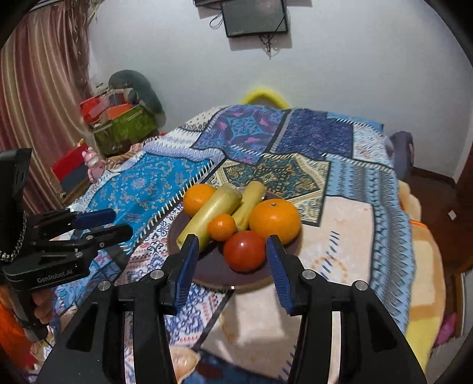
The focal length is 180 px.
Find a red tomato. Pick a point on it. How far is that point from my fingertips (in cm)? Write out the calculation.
Where the fingertips would meet: at (232, 246), depth ≈ 12.9 cm
Red tomato: at (244, 250), depth ≈ 19.2 cm
Ahead = object depth − fingertip depth = 19.2 − 12.9 = 6.3 cm
Right of the fingertips ≈ 1.3 cm
Down from the fingertips ≈ 2.3 cm
Total distance = √(ahead² + right² + down²) = √(6.3² + 1.3² + 2.3²) = 6.8 cm
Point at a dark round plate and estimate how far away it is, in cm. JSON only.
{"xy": [213, 269], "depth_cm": 21.7}
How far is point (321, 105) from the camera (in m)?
1.033
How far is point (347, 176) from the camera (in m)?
0.326
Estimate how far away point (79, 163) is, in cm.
76.3
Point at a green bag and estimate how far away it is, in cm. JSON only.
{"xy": [124, 124], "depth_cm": 119.8}
